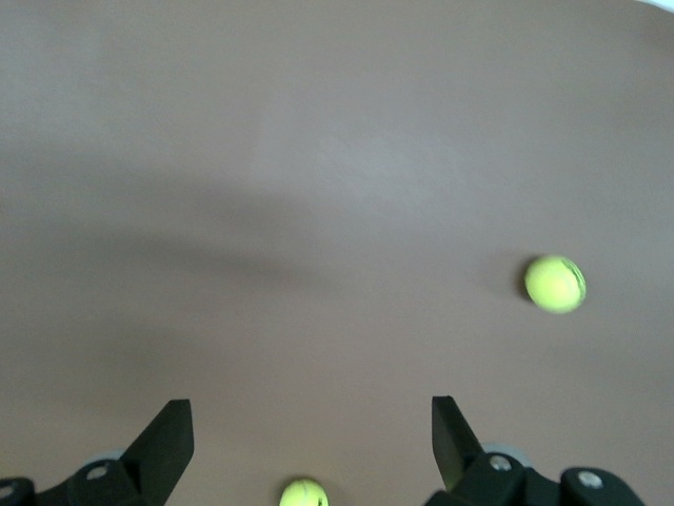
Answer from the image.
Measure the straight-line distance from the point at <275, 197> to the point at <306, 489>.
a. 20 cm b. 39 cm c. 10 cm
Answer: b
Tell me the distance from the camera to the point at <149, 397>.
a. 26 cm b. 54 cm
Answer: b
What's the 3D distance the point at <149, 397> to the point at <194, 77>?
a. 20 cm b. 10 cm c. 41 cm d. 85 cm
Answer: c
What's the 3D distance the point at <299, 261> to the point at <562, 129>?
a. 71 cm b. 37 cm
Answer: b
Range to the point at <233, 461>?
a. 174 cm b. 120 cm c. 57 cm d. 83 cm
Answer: c
